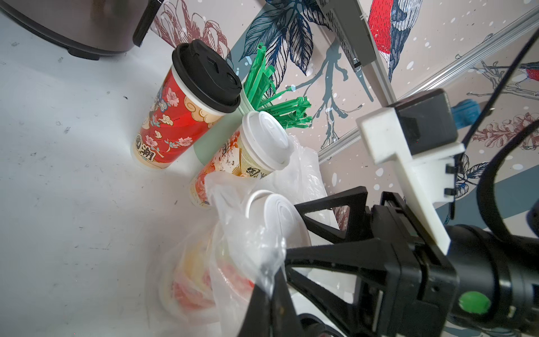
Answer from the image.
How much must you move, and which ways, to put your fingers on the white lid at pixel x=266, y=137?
left: 0.2 cm, up: 1.1 cm, forward: 16.1 cm

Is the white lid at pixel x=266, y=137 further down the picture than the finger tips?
no

